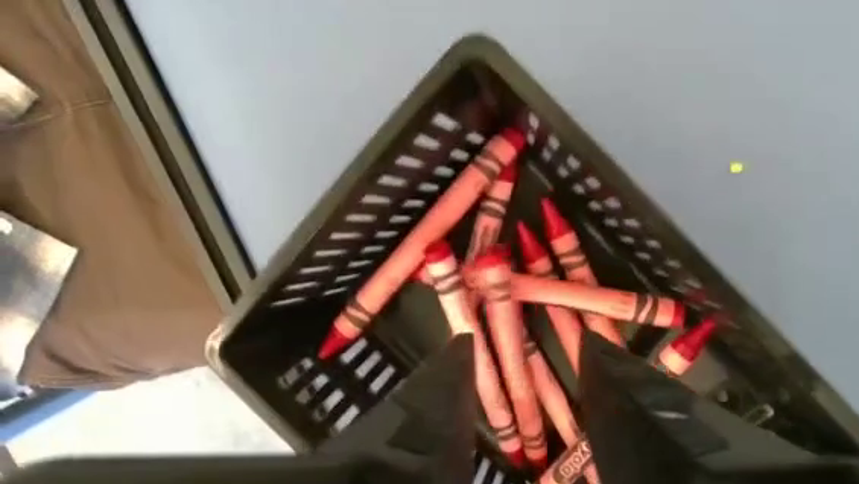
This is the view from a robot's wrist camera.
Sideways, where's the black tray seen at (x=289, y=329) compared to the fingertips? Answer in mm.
Left: 68 millimetres.
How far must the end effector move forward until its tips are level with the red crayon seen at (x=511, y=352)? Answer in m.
0.043 metres.
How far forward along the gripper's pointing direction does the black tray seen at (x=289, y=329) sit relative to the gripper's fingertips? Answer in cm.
3.4 centimetres.
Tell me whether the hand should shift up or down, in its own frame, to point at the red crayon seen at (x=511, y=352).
Down.
